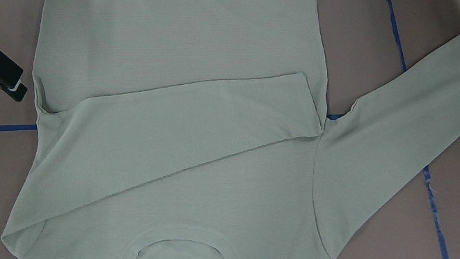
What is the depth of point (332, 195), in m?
0.79
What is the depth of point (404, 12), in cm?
95.2
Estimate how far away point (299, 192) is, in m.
0.79
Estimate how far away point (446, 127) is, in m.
0.84
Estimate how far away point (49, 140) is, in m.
0.79
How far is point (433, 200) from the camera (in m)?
0.80
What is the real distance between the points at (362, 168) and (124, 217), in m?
0.40
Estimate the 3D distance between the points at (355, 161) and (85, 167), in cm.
45.1
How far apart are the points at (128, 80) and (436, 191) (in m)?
0.56
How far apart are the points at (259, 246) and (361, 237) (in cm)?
16.5
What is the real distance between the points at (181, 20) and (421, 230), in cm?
54.8
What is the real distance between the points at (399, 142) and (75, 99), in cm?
56.9
